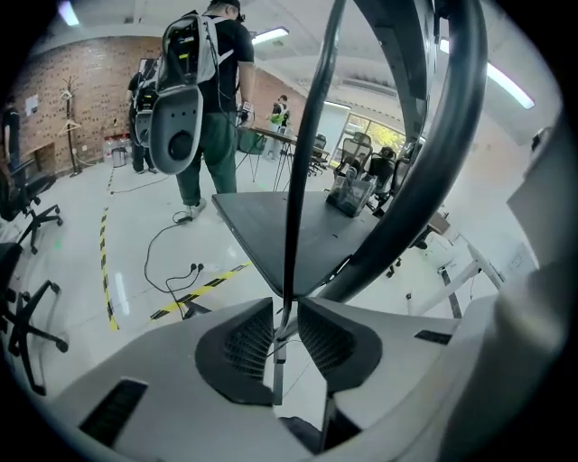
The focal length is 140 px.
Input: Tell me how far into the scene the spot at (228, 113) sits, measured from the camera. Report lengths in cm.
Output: 66.8
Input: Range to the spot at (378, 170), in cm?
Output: 197.6
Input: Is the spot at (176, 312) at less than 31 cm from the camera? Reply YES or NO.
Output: NO
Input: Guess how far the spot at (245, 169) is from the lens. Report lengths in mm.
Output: 2327
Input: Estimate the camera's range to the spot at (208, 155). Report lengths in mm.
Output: 790
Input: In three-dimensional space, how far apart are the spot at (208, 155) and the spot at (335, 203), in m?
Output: 0.888
